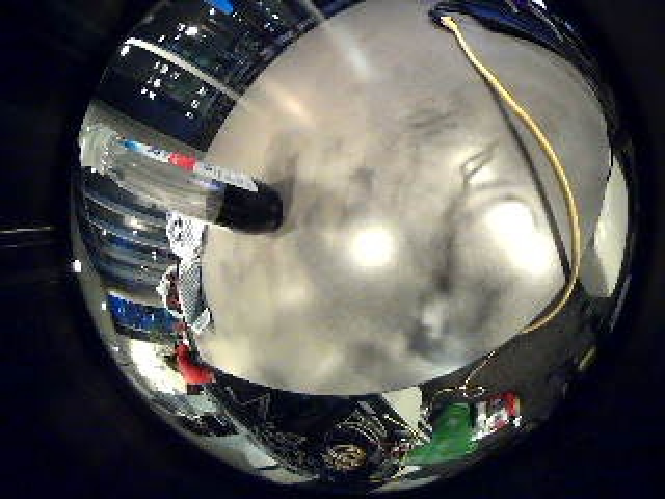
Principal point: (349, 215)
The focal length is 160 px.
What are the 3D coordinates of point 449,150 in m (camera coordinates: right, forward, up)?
(0.061, 0.086, 0.037)

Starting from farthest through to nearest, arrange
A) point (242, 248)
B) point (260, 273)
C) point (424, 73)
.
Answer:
point (242, 248), point (260, 273), point (424, 73)

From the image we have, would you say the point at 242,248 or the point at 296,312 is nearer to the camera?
the point at 296,312

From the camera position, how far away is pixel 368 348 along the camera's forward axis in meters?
0.08

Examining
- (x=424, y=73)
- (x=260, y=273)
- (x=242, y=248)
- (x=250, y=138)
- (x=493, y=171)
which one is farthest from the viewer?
(x=250, y=138)

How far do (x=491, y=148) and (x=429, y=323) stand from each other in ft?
0.36

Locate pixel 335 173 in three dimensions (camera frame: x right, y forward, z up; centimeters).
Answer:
(-1.4, 12.5, 2.9)

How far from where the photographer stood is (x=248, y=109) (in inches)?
14.41

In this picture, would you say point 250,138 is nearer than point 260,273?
No

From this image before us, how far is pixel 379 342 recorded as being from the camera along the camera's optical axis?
7.7 centimetres

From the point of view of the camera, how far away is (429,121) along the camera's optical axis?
0.10 m

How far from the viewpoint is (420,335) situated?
6.8 cm

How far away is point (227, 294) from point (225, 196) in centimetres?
19.1

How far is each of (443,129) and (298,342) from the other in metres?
0.20

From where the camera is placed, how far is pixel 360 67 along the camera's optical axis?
15.3 cm

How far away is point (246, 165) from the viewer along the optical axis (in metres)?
0.23

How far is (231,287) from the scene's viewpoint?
0.17 metres

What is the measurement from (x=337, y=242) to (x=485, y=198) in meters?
0.10

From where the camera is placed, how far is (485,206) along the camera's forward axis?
70 millimetres

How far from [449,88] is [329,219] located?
0.15 meters

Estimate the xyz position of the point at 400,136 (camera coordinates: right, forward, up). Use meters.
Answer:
(0.034, 0.105, 0.053)

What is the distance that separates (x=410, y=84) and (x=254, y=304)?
0.903ft
